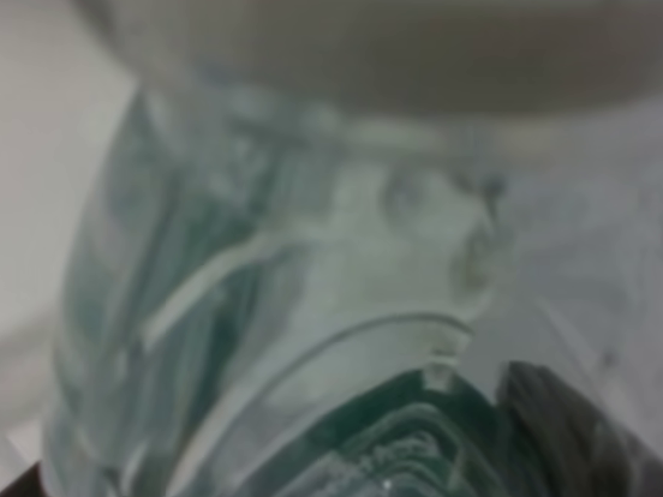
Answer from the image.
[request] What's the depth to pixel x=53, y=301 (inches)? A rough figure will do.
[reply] 11 in.
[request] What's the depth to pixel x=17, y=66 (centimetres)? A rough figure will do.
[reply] 22 cm.
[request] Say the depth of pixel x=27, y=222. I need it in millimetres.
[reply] 257 mm.
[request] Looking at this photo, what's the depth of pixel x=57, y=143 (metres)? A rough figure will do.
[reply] 0.25 m.
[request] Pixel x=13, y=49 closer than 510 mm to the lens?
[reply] Yes.
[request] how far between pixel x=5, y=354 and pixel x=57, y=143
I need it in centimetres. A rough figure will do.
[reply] 9 cm.
